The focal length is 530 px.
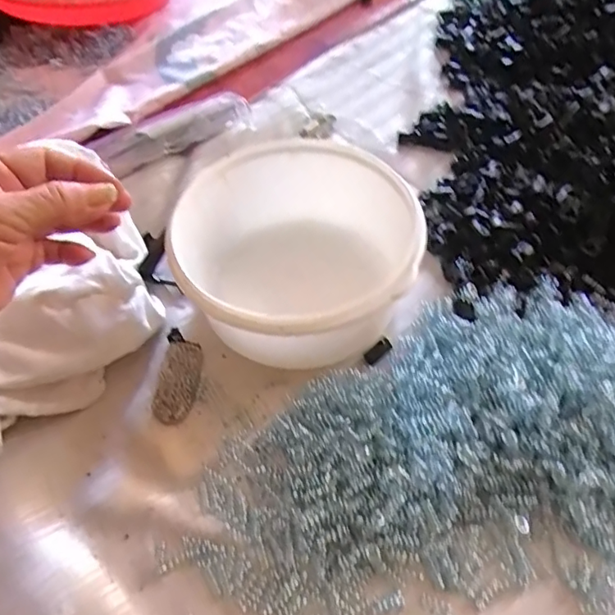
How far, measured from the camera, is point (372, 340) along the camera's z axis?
0.351 m

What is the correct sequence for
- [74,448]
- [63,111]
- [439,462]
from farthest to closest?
1. [63,111]
2. [74,448]
3. [439,462]

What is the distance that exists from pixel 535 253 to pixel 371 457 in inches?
7.34

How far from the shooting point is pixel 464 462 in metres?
0.294

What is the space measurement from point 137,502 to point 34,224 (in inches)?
6.57

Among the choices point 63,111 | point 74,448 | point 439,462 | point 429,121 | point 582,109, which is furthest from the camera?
point 63,111

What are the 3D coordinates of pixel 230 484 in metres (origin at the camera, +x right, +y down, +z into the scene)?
(-0.045, 0.104, 0.314)

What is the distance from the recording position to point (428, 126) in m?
0.481

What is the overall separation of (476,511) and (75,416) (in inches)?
9.93

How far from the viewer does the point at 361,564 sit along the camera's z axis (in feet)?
0.922

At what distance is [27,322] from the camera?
33.8 centimetres

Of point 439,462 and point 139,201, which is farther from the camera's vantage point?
point 139,201

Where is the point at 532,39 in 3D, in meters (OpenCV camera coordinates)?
(0.218, -0.259, 0.514)

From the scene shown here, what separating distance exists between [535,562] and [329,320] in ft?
0.557

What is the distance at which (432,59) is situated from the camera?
55.3 centimetres

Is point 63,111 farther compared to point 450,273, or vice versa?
point 63,111

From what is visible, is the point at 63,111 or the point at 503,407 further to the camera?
the point at 63,111

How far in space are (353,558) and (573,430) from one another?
0.141 m

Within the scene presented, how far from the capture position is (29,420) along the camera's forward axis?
33.7 cm

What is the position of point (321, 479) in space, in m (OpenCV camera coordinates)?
(0.008, 0.098, 0.302)

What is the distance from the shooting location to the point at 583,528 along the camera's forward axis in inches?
11.11

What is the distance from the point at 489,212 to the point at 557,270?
66 mm

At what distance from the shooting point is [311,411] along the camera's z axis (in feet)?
1.078
